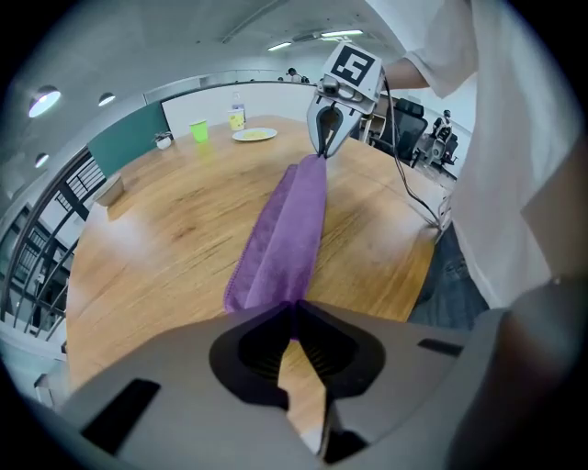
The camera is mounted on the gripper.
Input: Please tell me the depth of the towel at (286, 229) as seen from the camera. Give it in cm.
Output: About 15.9cm
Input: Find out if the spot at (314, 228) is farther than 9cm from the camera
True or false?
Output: True
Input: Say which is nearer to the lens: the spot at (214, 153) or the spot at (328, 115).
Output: The spot at (328, 115)
